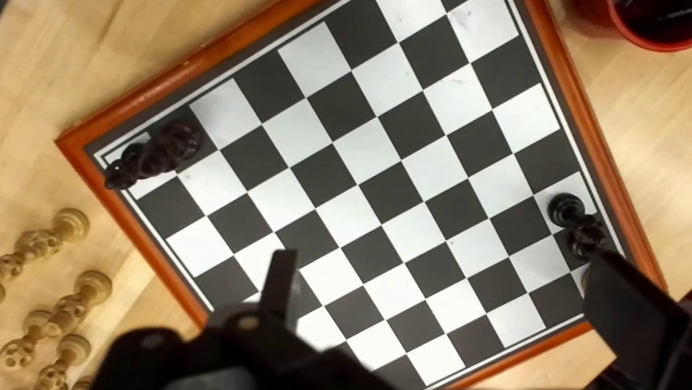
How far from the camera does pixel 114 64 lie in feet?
1.344

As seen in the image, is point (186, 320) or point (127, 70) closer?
point (127, 70)

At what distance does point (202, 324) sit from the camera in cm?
46.1

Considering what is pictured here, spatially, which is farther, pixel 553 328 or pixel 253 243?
pixel 553 328

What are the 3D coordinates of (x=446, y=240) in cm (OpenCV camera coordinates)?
(8.4, 3.8, 44.0)

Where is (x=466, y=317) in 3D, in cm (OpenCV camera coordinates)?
(10.6, 10.8, 45.9)

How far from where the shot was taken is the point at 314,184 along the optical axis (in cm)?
42.3

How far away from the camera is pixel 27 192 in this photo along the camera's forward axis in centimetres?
43.5

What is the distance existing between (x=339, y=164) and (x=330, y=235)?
2.42 inches

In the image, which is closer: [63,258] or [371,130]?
[371,130]

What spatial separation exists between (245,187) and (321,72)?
0.109 m

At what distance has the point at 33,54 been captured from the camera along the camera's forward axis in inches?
15.97

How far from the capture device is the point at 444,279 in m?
0.449

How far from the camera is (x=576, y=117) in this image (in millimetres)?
417

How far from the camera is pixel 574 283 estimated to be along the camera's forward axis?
1.488 ft

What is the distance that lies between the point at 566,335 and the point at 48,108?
0.476 metres

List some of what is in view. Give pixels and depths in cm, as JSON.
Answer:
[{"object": "chessboard", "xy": [354, 145], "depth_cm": 41.5}]

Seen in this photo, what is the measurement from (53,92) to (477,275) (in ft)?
1.224
